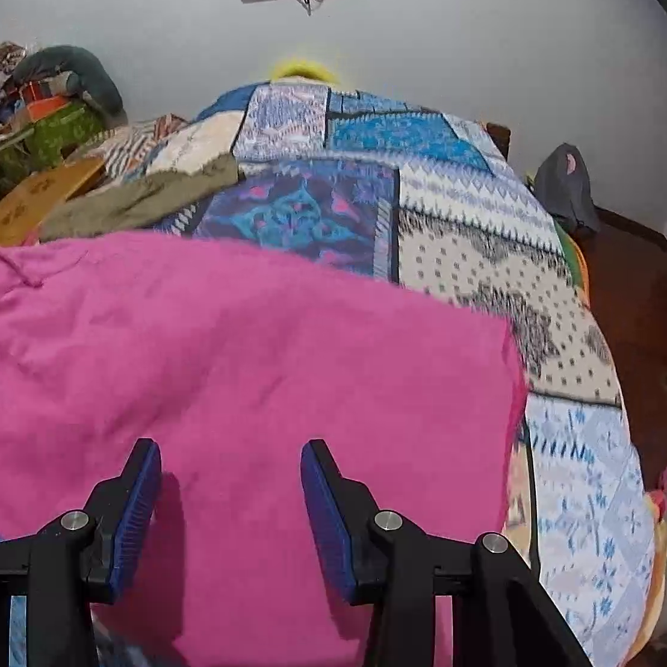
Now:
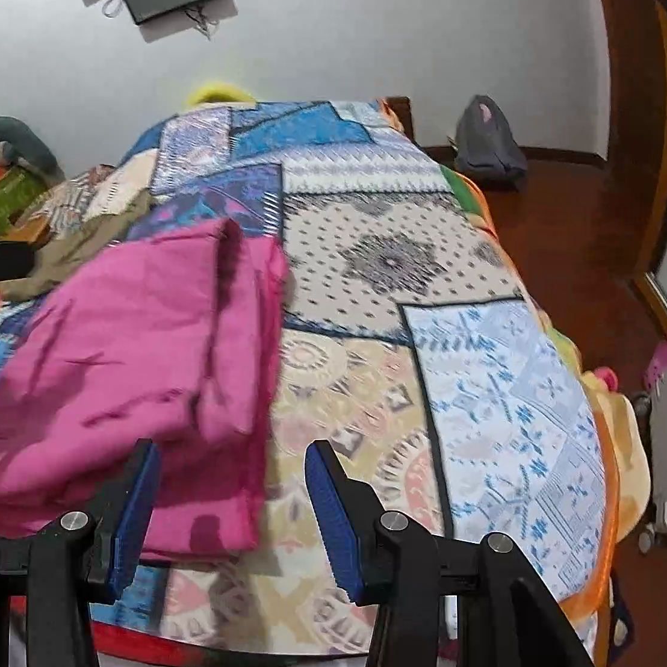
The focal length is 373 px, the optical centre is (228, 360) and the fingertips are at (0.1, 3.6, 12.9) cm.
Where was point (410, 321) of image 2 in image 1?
[526, 411]
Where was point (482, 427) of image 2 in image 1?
[576, 559]
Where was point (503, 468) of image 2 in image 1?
[581, 604]
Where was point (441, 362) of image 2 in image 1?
[550, 469]
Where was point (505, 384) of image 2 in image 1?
[599, 511]
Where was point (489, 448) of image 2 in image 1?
[576, 582]
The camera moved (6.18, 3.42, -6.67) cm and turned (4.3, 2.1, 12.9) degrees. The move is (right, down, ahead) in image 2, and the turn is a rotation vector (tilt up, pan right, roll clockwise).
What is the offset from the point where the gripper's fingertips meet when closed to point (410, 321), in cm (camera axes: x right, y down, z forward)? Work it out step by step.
Same point in image 1: (526, 411)
Lens distortion: too large to triangulate
Depth by eye ~ 27.0 cm
Right of the camera ~ 14.4 cm
Down from the camera ~ -3.1 cm
From the fingertips = (right, down, depth) - fingertips = (14.4, -3.1, 27.0) - (0.1, 3.6, 12.9) = (14.3, -6.7, 14.1) cm
Is that point where the fingertips would close? no
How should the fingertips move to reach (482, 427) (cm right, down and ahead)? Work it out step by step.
Same point in image 1: (576, 559)
Lens distortion: too large to triangulate
Depth by eye ~ 18.3 cm
Right of the camera ~ 15.3 cm
Down from the camera ~ 4.1 cm
From the fingertips = (right, down, depth) - fingertips = (15.3, 4.1, 18.3) - (0.1, 3.6, 12.9) = (15.2, 0.5, 5.4) cm
Is that point where the fingertips would close? no
